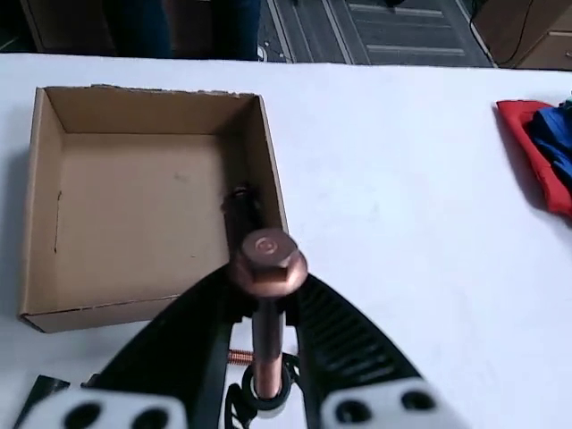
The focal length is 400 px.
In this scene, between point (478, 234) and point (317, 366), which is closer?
point (317, 366)

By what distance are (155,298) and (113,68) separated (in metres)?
0.244

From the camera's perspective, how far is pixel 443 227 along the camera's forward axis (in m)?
0.386

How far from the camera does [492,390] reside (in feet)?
1.040

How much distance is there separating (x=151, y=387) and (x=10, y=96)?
0.362m

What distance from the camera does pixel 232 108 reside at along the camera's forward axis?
0.341m

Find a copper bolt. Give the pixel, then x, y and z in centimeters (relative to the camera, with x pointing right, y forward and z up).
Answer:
(268, 259), at (-0.5, 10.6, -1.1)

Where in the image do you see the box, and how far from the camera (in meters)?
(143, 197), 0.327 meters

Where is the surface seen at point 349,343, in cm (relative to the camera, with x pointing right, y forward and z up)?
(1.5, 9.3, -2.9)

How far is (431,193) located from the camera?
40.3 centimetres

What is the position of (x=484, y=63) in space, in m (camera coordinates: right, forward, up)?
(0.907, 1.852, 0.697)

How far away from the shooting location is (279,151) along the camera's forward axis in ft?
1.252

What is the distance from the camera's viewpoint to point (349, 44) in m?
1.674

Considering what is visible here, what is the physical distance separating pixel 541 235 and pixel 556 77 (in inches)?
11.55

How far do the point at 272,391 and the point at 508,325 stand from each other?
27.1 centimetres

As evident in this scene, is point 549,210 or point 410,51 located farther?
point 410,51

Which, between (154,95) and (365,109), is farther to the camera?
(365,109)

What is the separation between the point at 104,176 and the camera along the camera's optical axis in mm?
328

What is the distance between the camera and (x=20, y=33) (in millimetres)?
1288
